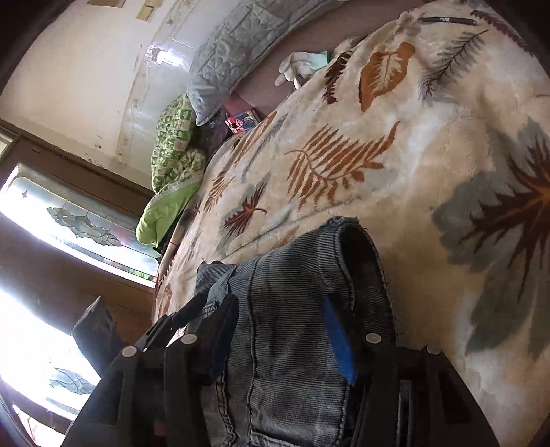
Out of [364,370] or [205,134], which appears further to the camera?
[205,134]

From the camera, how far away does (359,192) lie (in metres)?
0.17

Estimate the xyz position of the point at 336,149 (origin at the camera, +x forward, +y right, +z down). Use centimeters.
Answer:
(22.6, 6.8, -11.0)

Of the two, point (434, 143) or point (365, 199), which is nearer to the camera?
point (434, 143)

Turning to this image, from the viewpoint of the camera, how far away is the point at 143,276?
1.02 metres

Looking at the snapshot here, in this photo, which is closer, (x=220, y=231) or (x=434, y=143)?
(x=434, y=143)

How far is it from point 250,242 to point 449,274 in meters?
0.24

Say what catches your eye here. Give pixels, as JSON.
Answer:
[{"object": "pants", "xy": [292, 344]}]

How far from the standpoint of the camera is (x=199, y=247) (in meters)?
0.46

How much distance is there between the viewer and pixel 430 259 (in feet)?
0.33

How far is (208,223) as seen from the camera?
1.569 feet

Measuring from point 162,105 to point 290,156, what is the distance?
929 mm

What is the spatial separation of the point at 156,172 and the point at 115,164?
78.7cm

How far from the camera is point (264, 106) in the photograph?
1.720 feet

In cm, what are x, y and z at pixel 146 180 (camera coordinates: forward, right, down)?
(117.2, -89.1, -42.2)

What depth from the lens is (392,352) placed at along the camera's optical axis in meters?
0.07

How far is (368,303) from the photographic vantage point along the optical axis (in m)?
0.11

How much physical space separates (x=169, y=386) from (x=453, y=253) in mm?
146
